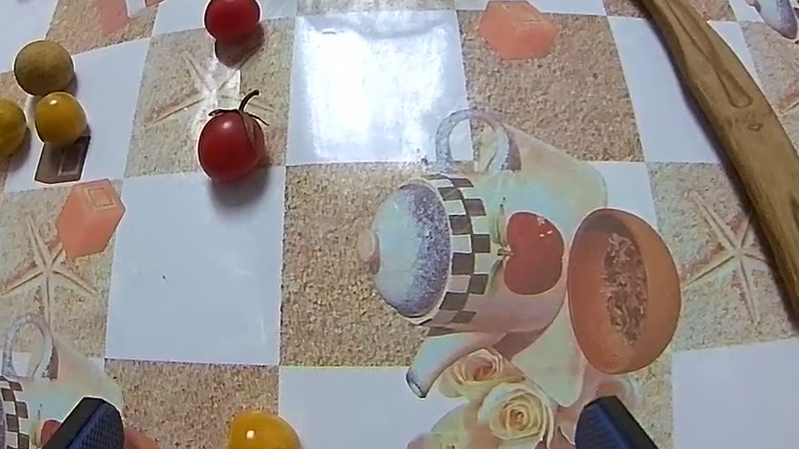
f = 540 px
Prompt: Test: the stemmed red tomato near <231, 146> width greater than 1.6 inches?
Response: no

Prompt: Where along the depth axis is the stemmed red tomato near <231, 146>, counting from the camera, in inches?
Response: Around 6.6 inches.

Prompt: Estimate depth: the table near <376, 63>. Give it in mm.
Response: It's 189 millimeters away.

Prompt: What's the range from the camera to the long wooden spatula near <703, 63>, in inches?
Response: It's about 6.4 inches away.

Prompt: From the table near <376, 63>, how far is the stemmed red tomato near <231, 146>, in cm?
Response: roughly 6.3 centimeters

